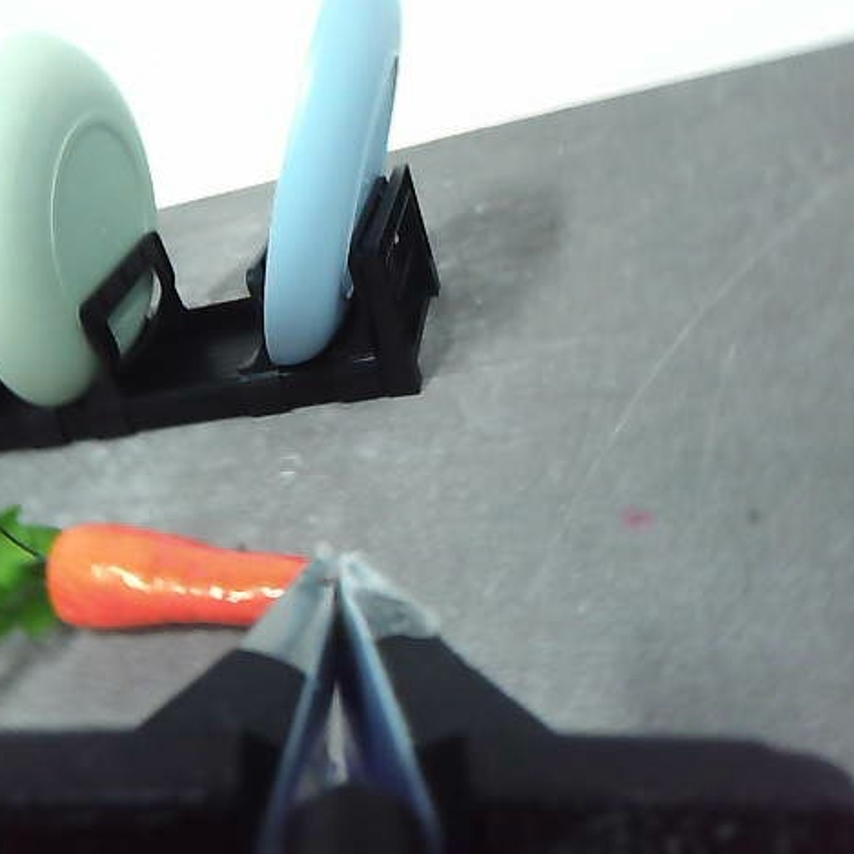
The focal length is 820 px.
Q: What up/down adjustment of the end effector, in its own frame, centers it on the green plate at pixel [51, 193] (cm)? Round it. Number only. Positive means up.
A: 3
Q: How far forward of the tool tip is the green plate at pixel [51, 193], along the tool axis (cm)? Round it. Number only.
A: 29
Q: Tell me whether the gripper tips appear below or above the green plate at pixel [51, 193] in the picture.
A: below
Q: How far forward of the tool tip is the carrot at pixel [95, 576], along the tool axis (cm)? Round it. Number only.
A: 15
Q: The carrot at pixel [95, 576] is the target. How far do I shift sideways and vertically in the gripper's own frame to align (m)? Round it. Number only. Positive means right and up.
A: [-0.09, -0.10]
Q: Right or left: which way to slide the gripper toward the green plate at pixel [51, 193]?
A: left
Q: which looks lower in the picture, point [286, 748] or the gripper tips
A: point [286, 748]
